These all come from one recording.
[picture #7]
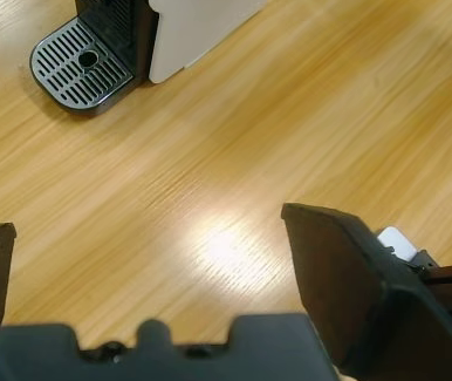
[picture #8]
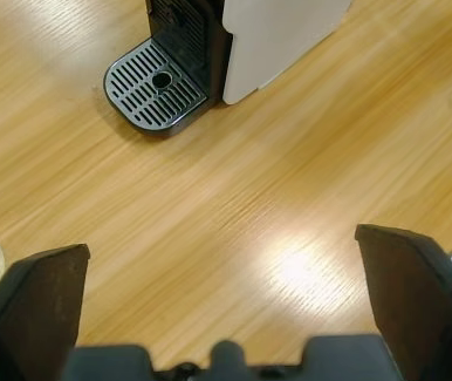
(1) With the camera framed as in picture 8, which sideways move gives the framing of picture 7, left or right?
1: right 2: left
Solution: 1
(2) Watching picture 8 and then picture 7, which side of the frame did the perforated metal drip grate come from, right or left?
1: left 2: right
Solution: 2
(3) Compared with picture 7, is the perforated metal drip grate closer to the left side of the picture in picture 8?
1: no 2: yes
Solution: 1
